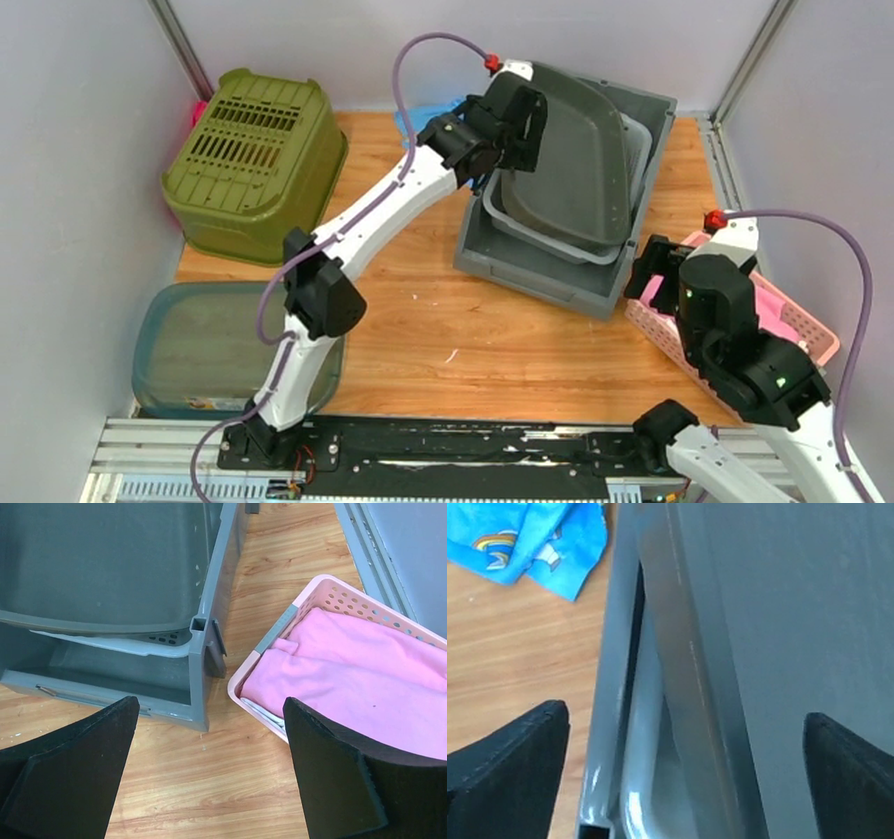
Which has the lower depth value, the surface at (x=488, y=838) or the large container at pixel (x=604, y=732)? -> the surface at (x=488, y=838)
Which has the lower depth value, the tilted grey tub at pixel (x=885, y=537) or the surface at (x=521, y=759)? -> the surface at (x=521, y=759)
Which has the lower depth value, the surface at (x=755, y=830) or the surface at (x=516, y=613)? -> the surface at (x=755, y=830)
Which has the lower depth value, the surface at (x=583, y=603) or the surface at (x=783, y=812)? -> the surface at (x=783, y=812)
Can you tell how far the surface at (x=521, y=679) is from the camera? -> 37.5 centimetres
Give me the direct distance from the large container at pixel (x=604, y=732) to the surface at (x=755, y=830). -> 9.0 centimetres
